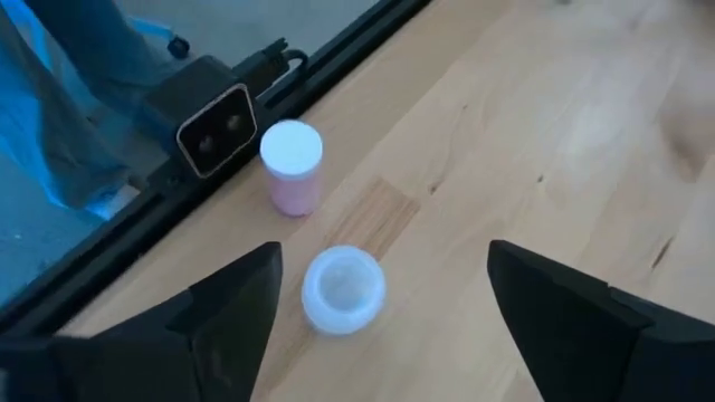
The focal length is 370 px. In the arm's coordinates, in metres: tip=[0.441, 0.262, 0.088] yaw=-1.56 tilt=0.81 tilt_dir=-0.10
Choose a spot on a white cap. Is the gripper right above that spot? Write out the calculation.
White cap: pixel (343, 284)
Spot straight below the gripper: (372, 288)
Gap right in the picture: about -0.011 m
Gap up in the picture: about 0.001 m
Picture right, in the arm's axes = (cos(yaw), sin(yaw)) = (cos(-1.56), sin(-1.56)) = (0.011, -1.000)
Picture up, in the arm's axes = (-sin(yaw), cos(yaw)) = (1.000, 0.011)
Move = gap right * picture right + gap up * picture up = -0.011 * (0.011, -1.000) + 0.001 * (1.000, 0.011) = (0.001, 0.011) m
Goal = tip + move = (0.441, 0.262) + (0.001, 0.011) = (0.442, 0.273) m
Distance to move = sqrt(0.001^2 + 0.011^2) = 0.011 m
Lined up (within 0.02 m)? 0.011 < 0.02, so yes
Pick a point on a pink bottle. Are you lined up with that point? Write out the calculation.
Pink bottle: pixel (292, 143)
Spot straight below the gripper: (372, 288)
Gap right in the picture: about -0.035 m
Gap up in the picture: about 0.059 m
Picture right, in the arm's axes = (cos(yaw), sin(yaw)) = (cos(-1.56), sin(-1.56)) = (0.011, -1.000)
Picture up, in the arm's axes = (-sin(yaw), cos(yaw)) = (1.000, 0.011)
Move = gap right * picture right + gap up * picture up = -0.035 * (0.011, -1.000) + 0.059 * (1.000, 0.011) = (0.059, 0.036) m
Goal = tip + move = (0.441, 0.262) + (0.059, 0.036) = (0.500, 0.298) m
Distance to move = sqrt(0.059^2 + 0.036^2) = 0.069 m
Lined up (within 0.02 m)? 0.069 >= 0.02, so no
